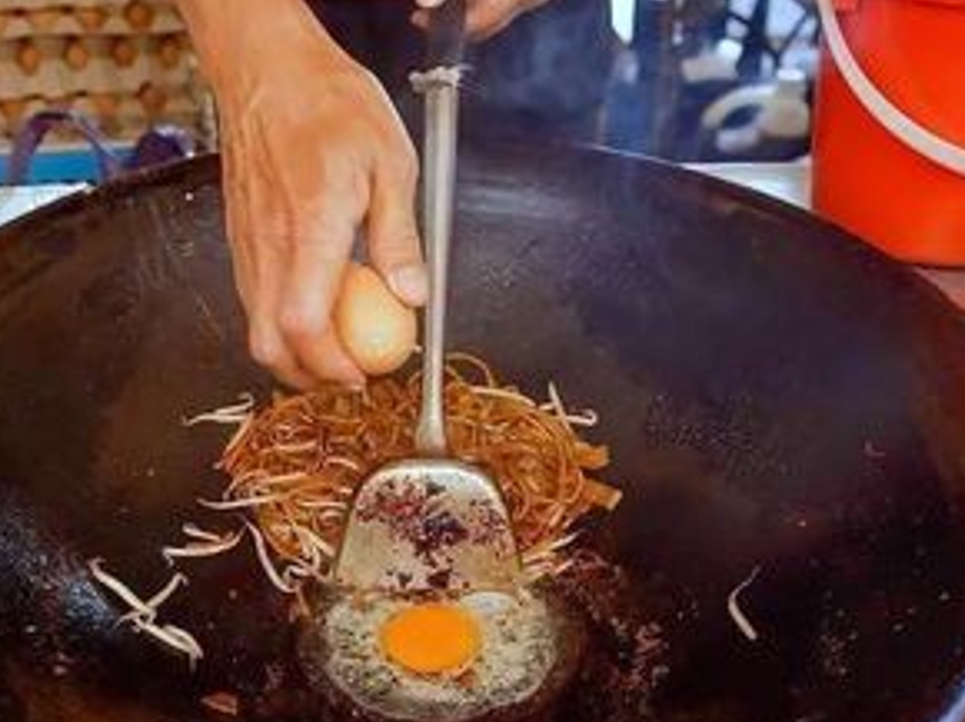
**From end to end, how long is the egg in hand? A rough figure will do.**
About 2 inches.

